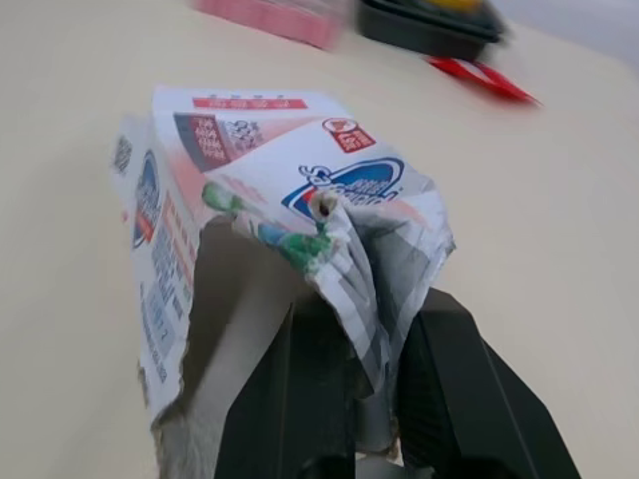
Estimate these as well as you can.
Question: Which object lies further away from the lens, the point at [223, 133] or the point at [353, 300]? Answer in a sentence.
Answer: The point at [223, 133], it's more distant.

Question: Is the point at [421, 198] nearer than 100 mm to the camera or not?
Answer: yes

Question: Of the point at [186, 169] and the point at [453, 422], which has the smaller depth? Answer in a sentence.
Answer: It looks like the point at [453, 422] is nearer.

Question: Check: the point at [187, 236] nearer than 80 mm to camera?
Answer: no

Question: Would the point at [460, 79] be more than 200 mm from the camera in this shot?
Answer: yes

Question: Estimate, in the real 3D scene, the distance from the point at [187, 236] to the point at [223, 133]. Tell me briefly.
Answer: ~45 mm

